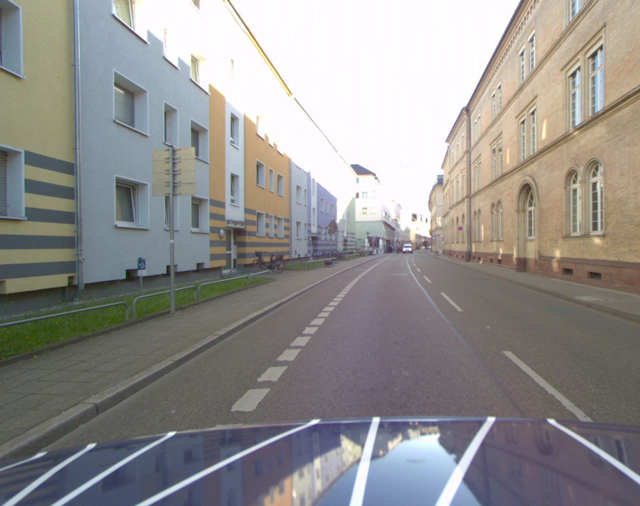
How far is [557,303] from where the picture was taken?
8977 millimetres

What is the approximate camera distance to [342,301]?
402 inches

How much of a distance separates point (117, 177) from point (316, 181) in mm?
22218

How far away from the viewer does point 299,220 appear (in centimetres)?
2647

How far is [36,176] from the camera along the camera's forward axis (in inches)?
317

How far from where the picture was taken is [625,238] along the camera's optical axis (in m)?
8.86

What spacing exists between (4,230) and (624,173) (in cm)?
1521

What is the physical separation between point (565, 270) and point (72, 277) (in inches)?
625

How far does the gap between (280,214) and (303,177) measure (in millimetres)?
6207

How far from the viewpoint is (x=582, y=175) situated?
11.1 meters

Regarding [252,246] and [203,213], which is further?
[252,246]

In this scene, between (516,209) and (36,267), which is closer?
(36,267)

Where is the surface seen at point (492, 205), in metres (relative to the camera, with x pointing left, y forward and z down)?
(-12.48, 22.56, -3.43)

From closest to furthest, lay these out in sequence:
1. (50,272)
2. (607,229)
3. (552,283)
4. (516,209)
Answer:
(50,272), (607,229), (552,283), (516,209)

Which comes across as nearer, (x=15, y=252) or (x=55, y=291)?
(x=15, y=252)

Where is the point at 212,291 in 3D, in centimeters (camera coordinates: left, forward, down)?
(306, 1093, 114)

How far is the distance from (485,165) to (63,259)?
2496 cm

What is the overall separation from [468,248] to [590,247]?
18.8 meters

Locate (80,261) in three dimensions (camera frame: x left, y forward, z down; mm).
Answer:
(5407, 9018, 170)

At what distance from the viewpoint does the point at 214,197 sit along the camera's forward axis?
14814 millimetres

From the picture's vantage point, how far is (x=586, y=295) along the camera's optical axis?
9294mm

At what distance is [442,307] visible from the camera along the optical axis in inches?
331

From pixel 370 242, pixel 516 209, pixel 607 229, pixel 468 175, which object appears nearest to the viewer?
pixel 607 229
